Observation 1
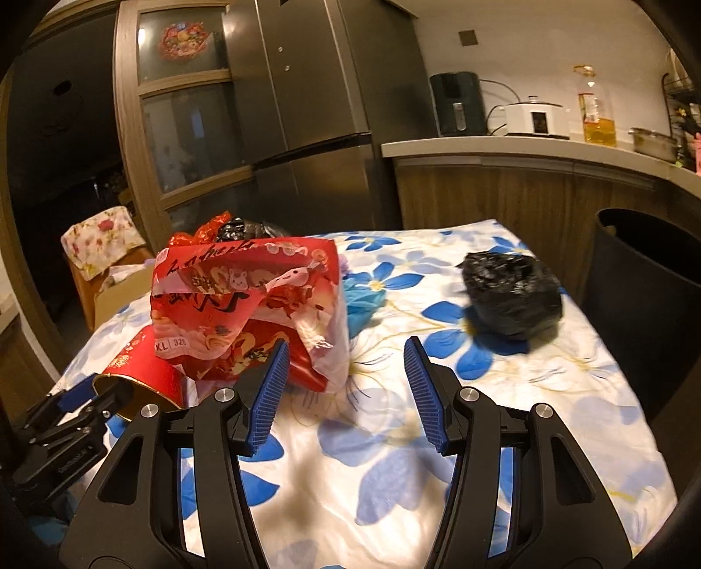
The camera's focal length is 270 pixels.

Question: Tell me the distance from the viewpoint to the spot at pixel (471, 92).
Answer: roughly 0.828m

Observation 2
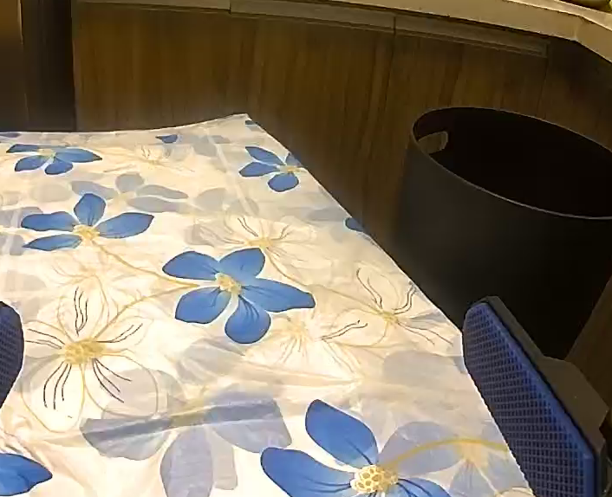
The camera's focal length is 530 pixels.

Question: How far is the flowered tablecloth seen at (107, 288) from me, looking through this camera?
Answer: roughly 0.334m

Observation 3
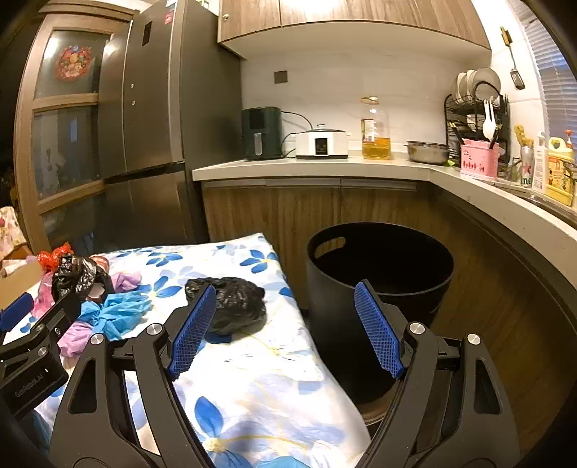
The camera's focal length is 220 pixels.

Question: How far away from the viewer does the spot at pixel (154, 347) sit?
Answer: roughly 0.060m

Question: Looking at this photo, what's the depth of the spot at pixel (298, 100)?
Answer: roughly 1.204m

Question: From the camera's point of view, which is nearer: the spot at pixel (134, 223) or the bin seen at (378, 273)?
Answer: the bin seen at (378, 273)

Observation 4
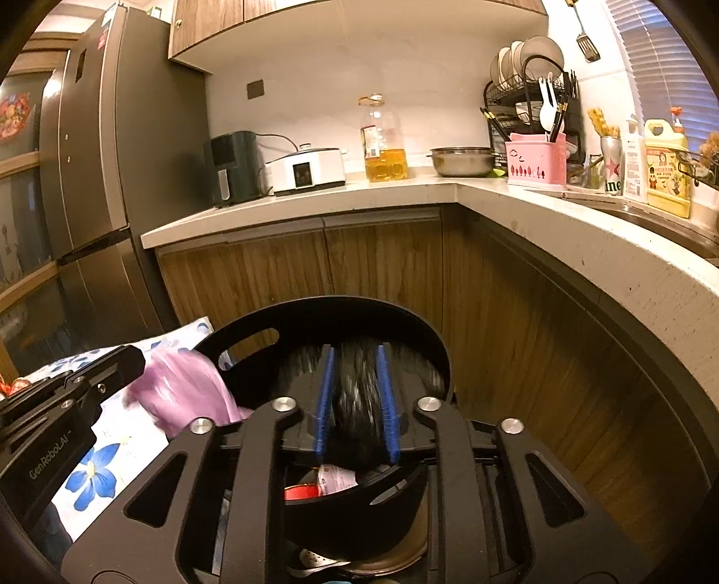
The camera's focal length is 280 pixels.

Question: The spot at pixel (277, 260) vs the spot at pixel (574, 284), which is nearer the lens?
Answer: the spot at pixel (574, 284)

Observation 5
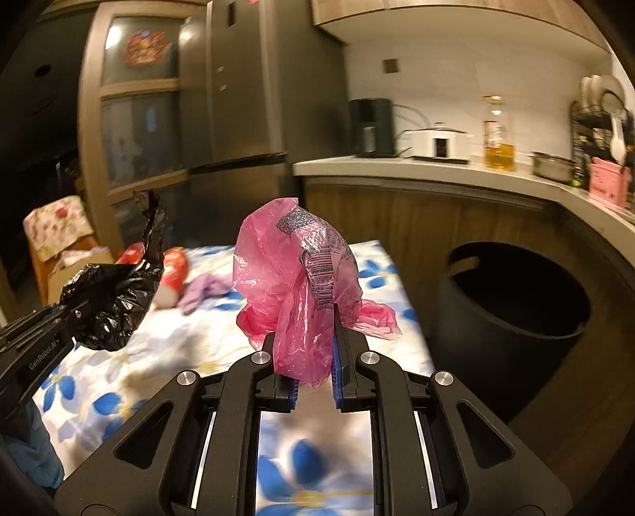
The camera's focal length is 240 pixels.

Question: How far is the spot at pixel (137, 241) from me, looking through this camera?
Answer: roughly 1.103m

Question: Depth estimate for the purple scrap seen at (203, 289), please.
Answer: roughly 0.341m

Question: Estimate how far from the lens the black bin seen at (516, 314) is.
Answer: roughly 0.292m

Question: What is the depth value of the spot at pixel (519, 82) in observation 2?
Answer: roughly 0.914m

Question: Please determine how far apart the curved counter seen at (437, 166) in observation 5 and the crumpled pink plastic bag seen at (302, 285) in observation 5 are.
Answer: roughly 0.734m

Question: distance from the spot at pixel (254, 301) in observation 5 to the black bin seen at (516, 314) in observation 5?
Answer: roughly 0.415m

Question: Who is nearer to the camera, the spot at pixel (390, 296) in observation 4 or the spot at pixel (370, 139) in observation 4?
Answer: the spot at pixel (390, 296) in observation 4

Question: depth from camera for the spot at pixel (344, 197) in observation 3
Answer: roughly 0.804m

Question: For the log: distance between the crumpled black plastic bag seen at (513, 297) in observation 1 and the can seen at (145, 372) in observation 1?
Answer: roughly 0.277m

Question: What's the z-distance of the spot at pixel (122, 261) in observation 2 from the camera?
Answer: roughly 0.359m

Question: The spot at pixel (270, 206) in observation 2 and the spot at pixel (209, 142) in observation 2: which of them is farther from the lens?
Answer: the spot at pixel (209, 142) in observation 2

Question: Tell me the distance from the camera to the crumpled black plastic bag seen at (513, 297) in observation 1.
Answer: roughly 0.161m

